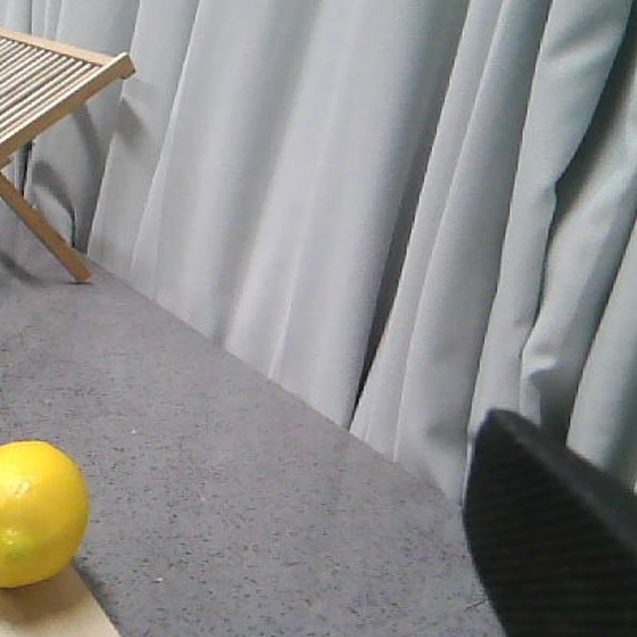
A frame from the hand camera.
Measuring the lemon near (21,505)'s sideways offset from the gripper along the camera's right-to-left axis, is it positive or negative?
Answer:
Positive.
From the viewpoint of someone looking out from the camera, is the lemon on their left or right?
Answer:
Left.
